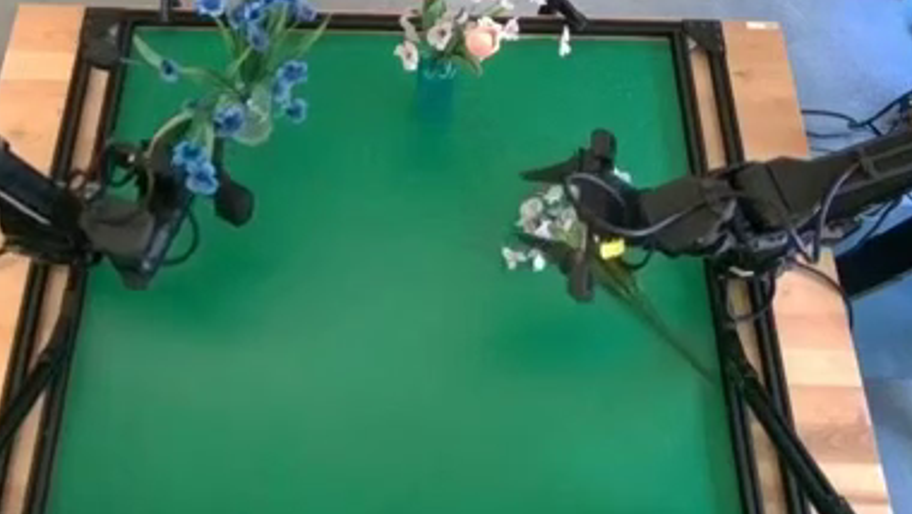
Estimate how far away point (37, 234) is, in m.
0.891
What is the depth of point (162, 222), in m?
0.882
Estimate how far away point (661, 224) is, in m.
0.683
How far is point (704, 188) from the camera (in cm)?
67.9
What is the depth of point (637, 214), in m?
0.764
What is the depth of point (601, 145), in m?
0.800
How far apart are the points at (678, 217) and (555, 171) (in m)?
0.171
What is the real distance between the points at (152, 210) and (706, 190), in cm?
59.1
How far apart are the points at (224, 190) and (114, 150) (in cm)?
14.0
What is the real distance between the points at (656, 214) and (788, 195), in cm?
14.0
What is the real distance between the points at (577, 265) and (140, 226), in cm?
45.1
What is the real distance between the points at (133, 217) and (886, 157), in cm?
74.1
